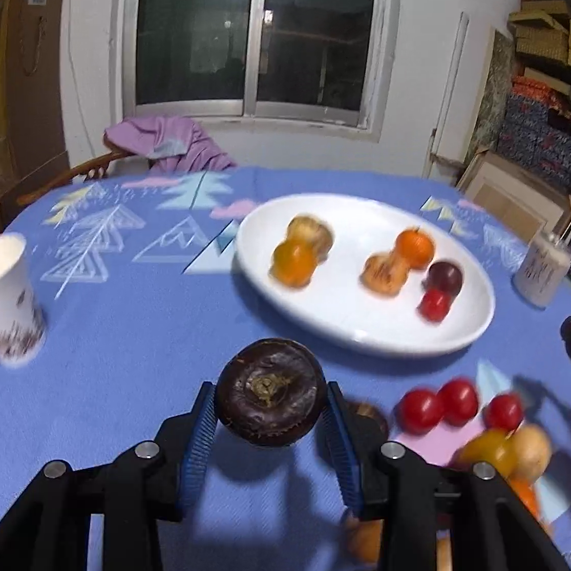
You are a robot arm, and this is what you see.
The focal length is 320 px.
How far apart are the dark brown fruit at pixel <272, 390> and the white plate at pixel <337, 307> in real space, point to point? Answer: 16.4 cm
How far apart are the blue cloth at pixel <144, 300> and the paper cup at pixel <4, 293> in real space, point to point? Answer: 12.4 cm
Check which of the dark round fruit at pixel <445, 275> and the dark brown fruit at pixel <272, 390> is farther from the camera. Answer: The dark round fruit
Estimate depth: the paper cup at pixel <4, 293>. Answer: 15.6 cm
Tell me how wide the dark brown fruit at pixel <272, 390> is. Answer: 3.8 cm
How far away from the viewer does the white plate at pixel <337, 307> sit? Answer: 26.0 cm
